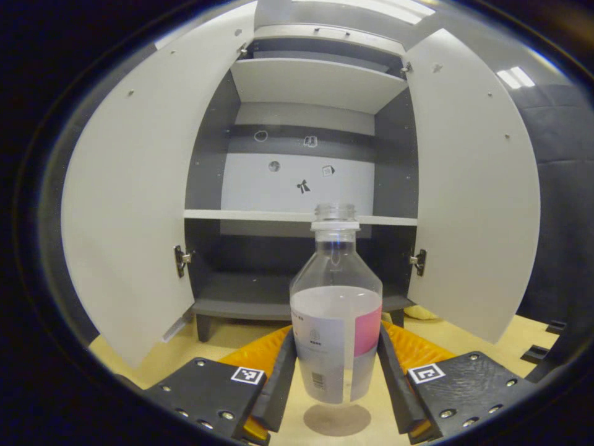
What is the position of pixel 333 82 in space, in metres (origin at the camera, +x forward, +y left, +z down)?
(0.442, -0.083, -0.478)

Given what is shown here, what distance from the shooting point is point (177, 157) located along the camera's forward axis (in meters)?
0.284

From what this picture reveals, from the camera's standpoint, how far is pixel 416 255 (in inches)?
13.99

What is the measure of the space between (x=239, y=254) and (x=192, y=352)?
0.358 meters

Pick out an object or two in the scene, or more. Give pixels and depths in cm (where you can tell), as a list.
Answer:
- counter [231,338]: 38.4 cm
- bottle [336,309]: 9.0 cm
- coaster [337,419]

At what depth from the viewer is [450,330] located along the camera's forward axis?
360 millimetres

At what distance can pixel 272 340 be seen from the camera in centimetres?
11.6

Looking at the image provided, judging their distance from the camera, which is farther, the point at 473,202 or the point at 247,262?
the point at 247,262

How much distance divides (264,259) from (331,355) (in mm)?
525

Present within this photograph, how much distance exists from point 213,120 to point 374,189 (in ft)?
1.819

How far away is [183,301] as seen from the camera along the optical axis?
0.300 m

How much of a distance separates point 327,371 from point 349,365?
0.047 ft

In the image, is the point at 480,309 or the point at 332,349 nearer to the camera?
the point at 332,349

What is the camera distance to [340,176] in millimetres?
637

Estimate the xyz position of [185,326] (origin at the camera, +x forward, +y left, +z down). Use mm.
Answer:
(389, 306, 296)

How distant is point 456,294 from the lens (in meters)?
0.225

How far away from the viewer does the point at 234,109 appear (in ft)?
1.750

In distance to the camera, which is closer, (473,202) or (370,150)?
(473,202)
